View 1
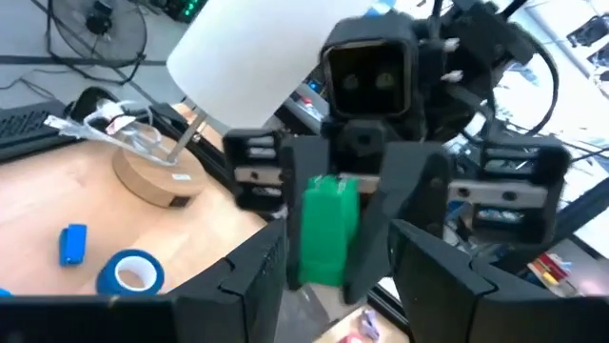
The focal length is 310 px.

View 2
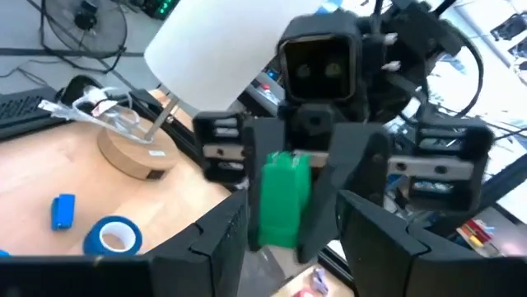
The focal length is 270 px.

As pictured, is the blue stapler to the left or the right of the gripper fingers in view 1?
left
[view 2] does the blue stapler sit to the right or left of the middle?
left
